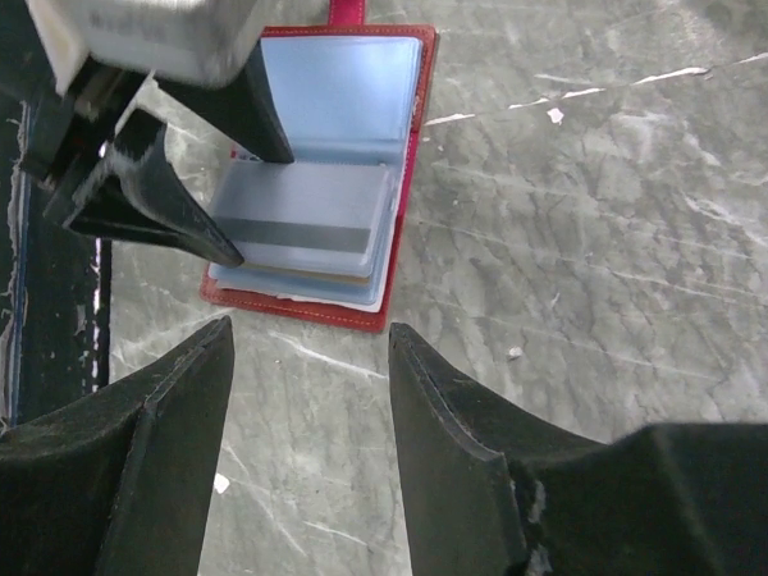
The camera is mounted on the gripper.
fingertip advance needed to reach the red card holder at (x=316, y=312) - 0.080 m
